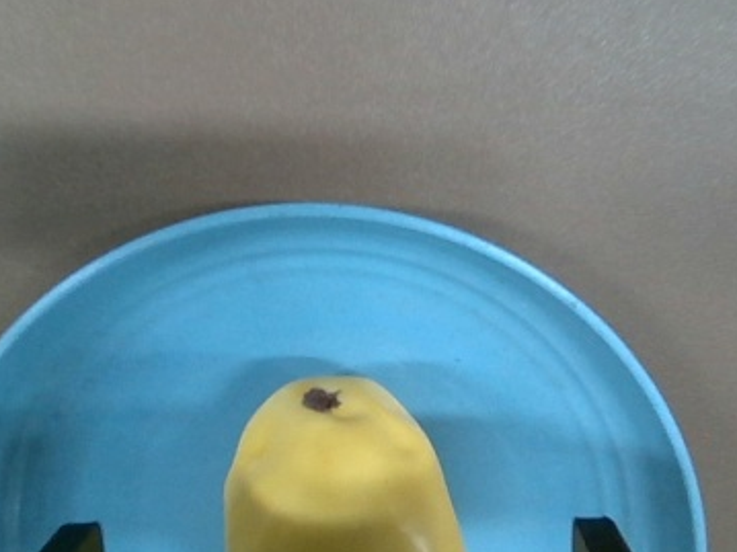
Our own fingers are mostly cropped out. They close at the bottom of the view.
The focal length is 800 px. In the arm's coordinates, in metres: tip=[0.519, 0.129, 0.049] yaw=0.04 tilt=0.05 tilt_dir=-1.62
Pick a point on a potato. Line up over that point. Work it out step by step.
Potato: pixel (350, 546)
Going straight down, the gripper lands at: (340, 542)
Gap right in the picture ≈ 0.002 m
Gap up in the picture ≈ 0.006 m
Picture right, in the arm's axes = (cos(yaw), sin(yaw)) = (cos(0.04), sin(0.04)) = (0.999, 0.040)
Picture up, in the arm's axes = (-sin(yaw), cos(yaw)) = (-0.040, 0.999)
Move = gap right × picture right + gap up × picture up = 0.002 × (0.999, 0.040) + 0.006 × (-0.040, 0.999) = (0.002, 0.006) m
Goal = tip + move = (0.519, 0.129) + (0.002, 0.006) = (0.521, 0.135) m
Distance to move = √(0.002² + 0.006²) = 0.006 m
Already lined up (within 0.02 m)? 0.006 < 0.02, so yes
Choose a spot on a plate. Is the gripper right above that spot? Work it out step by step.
Plate: pixel (103, 397)
Going straight down, the gripper lands at: (340, 542)
Gap right in the picture ≈ -0.062 m
Gap up in the picture ≈ 0.018 m
Picture right, in the arm's axes = (cos(yaw), sin(yaw)) = (cos(0.04), sin(0.04)) = (0.999, 0.040)
Picture up, in the arm's axes = (-sin(yaw), cos(yaw)) = (-0.040, 0.999)
Move = gap right × picture right + gap up × picture up = -0.062 × (0.999, 0.040) + 0.018 × (-0.040, 0.999) = (-0.063, 0.016) m
Goal = tip + move = (0.519, 0.129) + (-0.063, 0.016) = (0.456, 0.145) m
Distance to move = √((-0.063)² + 0.016²) = 0.065 m
Lined up (within 0.02 m)? 0.065 ≥ 0.02, so no
